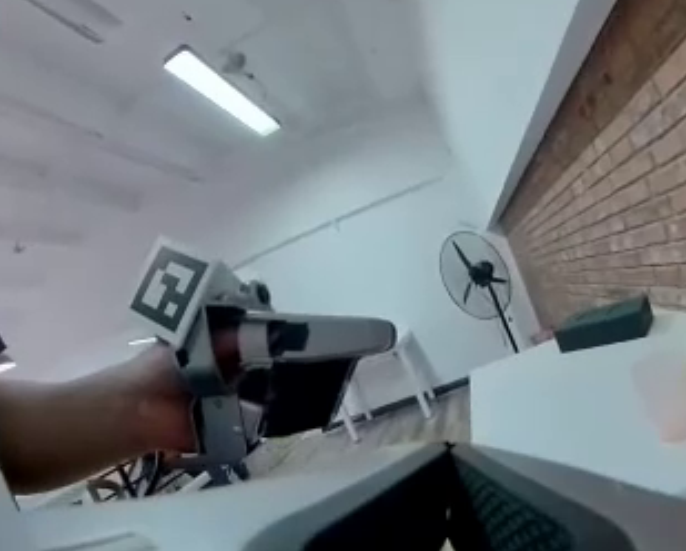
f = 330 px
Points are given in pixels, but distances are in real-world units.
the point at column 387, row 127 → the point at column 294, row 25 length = 5ft
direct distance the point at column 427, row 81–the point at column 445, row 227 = 5ft
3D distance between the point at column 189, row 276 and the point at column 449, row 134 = 10ft
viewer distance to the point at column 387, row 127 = 11ft
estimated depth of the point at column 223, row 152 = 13ft
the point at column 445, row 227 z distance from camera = 11ft
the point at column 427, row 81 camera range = 9ft
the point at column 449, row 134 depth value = 9ft
